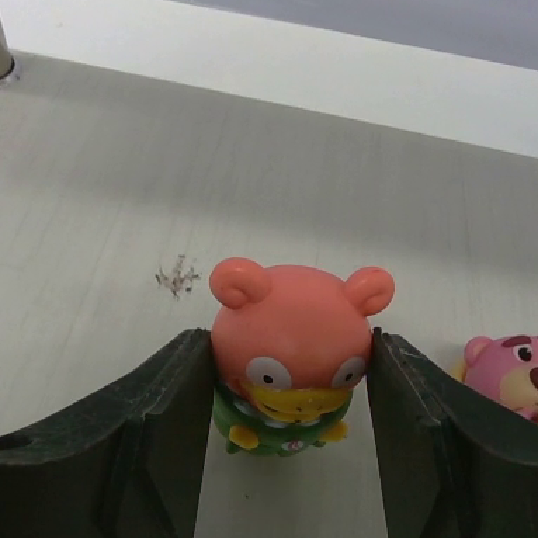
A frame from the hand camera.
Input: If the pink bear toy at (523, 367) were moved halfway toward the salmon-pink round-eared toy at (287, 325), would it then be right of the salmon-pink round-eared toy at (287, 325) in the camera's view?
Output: yes
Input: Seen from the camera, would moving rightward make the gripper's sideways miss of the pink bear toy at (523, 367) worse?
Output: no
